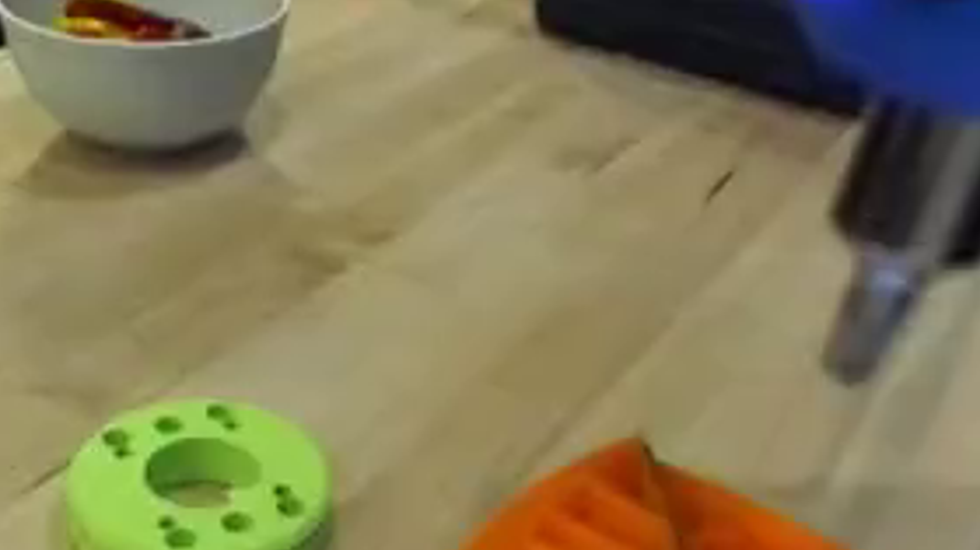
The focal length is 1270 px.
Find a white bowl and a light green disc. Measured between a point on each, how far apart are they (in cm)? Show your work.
White bowl: pixel (131, 92), depth ≈ 61.4 cm
Light green disc: pixel (194, 478), depth ≈ 44.2 cm
Offset in the image plane ≈ 18.7 cm
Depth offset = 61.4 - 44.2 = 17.2 cm
Total distance = sqrt(offset in the image plane^2 + depth offset^2) = sqrt(18.7^2 + 17.2^2) = 25.4 cm
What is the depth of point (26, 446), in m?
0.464
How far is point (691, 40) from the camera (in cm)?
79.6
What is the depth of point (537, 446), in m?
0.482
